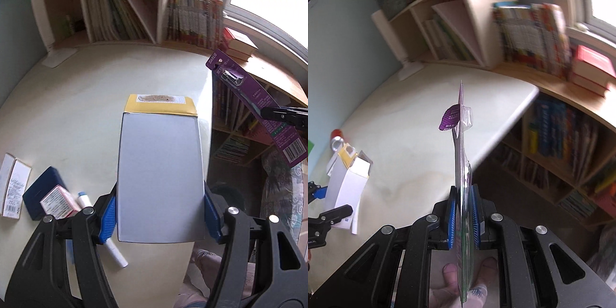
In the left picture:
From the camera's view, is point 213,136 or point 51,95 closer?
point 51,95

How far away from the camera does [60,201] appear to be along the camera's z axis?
146mm

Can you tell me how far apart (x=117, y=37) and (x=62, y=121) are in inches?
14.12

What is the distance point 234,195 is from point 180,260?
68.9cm

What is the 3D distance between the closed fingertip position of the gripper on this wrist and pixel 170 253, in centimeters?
10.5

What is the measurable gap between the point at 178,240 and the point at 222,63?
0.24 meters

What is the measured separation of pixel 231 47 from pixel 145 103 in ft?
1.60

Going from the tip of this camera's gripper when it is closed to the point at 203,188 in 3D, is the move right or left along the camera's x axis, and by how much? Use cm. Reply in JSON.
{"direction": "right", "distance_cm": 2.8}

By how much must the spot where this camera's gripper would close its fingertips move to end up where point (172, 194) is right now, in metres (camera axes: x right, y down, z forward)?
(0.006, -0.004, -0.039)

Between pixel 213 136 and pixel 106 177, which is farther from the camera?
pixel 213 136

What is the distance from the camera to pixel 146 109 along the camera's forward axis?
110mm

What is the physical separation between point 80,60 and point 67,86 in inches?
5.30

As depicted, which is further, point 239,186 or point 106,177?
point 239,186

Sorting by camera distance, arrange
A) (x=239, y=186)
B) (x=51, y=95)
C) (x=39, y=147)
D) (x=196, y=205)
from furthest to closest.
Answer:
1. (x=239, y=186)
2. (x=51, y=95)
3. (x=39, y=147)
4. (x=196, y=205)

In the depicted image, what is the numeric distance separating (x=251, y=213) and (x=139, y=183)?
3.765 feet

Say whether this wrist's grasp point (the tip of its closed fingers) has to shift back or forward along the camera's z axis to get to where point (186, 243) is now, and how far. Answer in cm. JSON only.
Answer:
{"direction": "forward", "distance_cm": 3.3}

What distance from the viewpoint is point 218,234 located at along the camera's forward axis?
0.214 feet

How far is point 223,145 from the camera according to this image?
0.83 meters

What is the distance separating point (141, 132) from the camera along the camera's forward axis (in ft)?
0.34

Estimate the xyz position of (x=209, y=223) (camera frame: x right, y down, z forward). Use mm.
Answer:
(35, 44, 80)

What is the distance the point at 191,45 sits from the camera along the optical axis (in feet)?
1.30

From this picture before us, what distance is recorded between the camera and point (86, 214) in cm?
7.3

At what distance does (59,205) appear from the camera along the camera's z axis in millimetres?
144

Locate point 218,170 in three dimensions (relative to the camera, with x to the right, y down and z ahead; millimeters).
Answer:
(479, 128, 1006)

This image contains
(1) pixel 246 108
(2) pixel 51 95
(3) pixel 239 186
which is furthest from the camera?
(3) pixel 239 186

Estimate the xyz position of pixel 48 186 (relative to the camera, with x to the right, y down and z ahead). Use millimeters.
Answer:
(-156, 49, 172)

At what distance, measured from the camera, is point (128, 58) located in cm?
32.8
